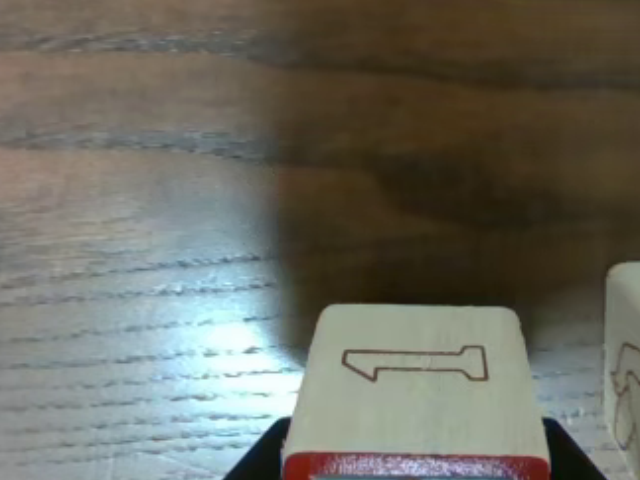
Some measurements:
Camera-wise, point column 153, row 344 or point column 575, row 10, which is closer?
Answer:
That would be point column 575, row 10.
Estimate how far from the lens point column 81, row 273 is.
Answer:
Approximately 11.2 centimeters.
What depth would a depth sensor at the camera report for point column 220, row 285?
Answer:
11.0 centimeters or so.
